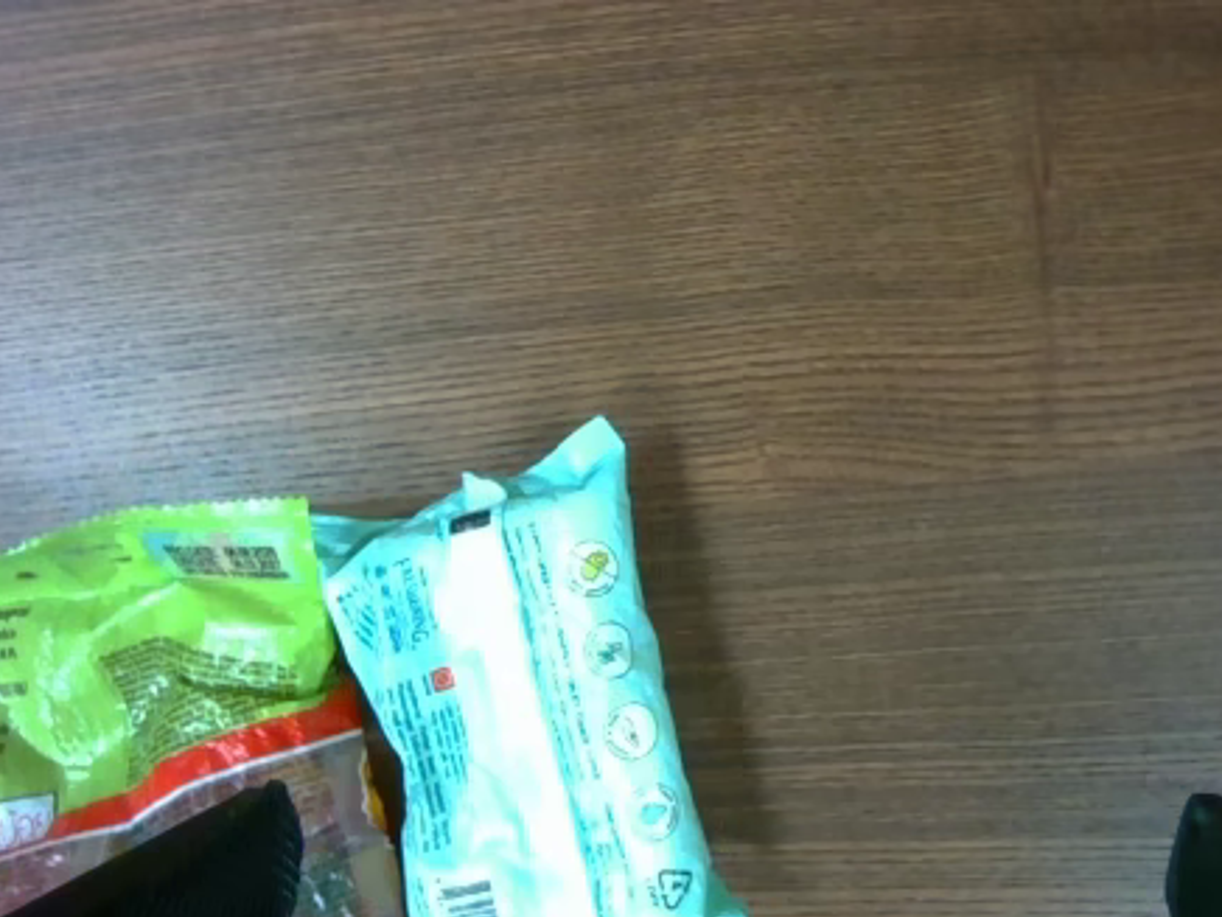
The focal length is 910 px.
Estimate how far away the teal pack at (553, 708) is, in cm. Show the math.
Actual span ≈ 6.4 cm
Edges: (395, 749), (658, 681)
Apparent span = √((658 − 395)² + (749 − 681)²) = 272 px
Distance = focal length × actual span / apparent span = 910 × 6.4 / 272 = 21.4 cm
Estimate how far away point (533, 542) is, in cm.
20.6
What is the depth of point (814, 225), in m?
0.23
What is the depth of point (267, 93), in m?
0.24
